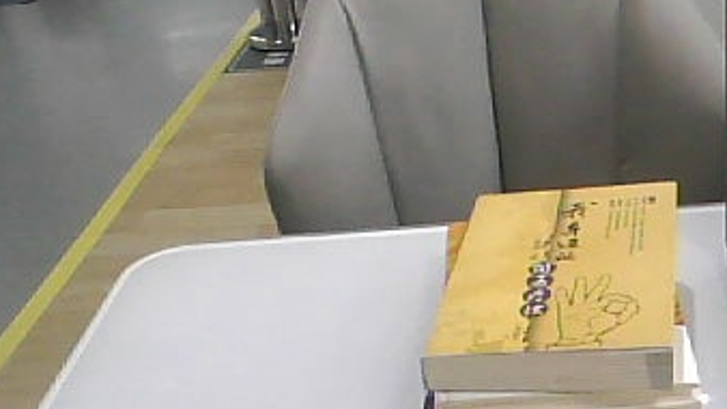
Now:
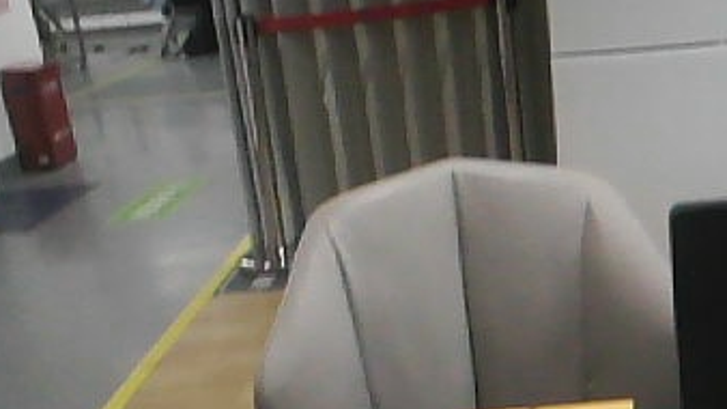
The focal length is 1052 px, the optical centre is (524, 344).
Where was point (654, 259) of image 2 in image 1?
[700, 26]
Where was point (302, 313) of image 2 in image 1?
[312, 83]
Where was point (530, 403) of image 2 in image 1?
[561, 184]
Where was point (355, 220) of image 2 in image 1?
out of view
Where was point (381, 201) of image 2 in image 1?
out of view
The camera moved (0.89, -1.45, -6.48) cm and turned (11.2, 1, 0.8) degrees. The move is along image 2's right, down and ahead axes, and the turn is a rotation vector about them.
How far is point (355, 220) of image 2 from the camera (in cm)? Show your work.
In image 1: out of view, so can't triangulate
Depth by eye ≈ 117.3 cm
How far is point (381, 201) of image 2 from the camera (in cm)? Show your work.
In image 1: out of view, so can't triangulate
Depth by eye ≈ 118.7 cm
